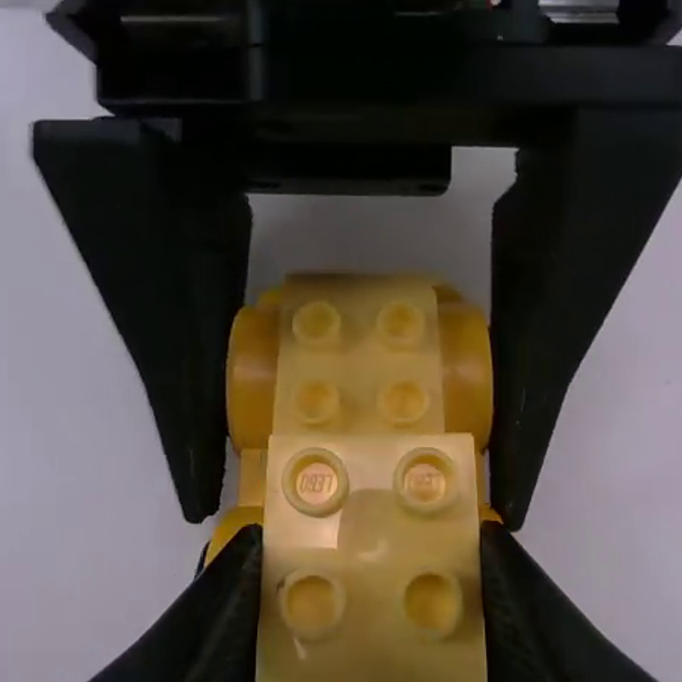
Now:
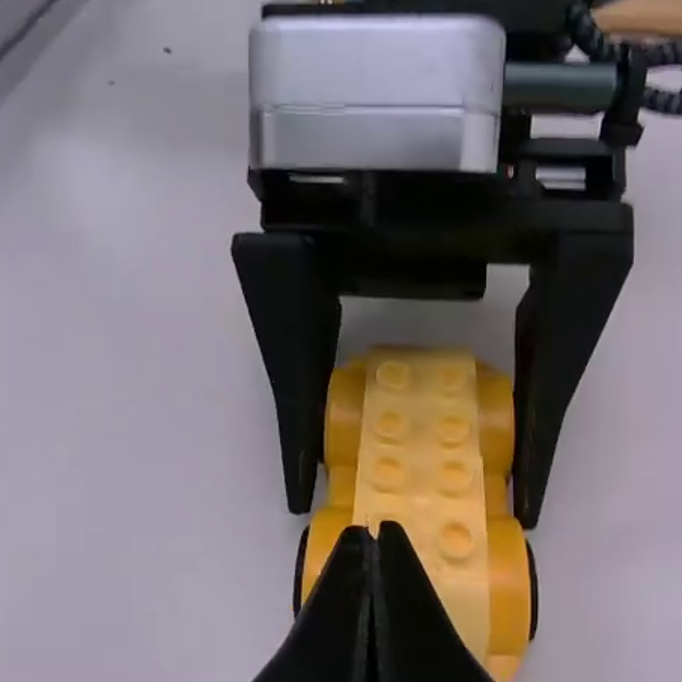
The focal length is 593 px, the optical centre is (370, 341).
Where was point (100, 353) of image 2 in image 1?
out of view
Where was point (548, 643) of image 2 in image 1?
hidden
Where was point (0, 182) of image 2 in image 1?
out of view
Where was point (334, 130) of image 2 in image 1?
out of view
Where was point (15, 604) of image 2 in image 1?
out of view
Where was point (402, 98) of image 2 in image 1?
out of view
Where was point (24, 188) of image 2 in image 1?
out of view
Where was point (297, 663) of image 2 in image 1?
on the gripper
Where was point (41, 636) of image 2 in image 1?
out of view
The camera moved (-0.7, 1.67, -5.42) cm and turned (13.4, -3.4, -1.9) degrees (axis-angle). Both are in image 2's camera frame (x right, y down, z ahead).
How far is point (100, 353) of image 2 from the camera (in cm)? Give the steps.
Same point in image 1: out of view, so can't triangulate
Estimated depth ≈ 22.1 cm
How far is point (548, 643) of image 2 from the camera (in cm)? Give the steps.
Same point in image 1: hidden, so can't triangulate
Estimated depth ≈ 15.9 cm
